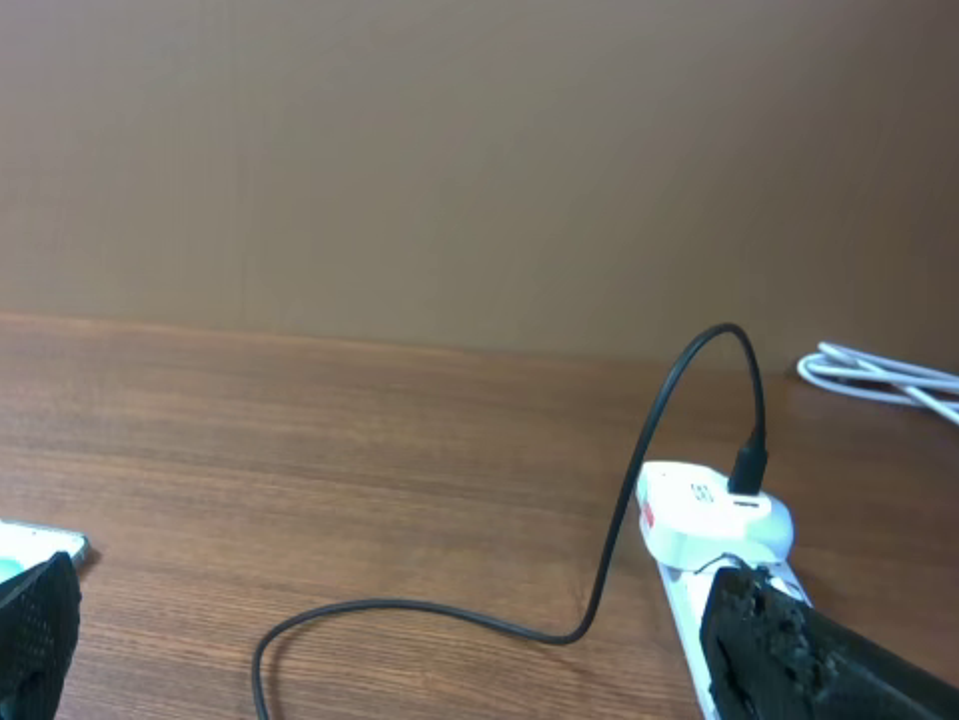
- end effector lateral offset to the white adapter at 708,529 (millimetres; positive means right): 158
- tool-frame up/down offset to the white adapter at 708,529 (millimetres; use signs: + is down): 143
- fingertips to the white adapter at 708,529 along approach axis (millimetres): 191
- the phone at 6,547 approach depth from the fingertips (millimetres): 207
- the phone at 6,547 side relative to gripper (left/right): left
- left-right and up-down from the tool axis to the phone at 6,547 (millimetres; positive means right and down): [-215, 171]
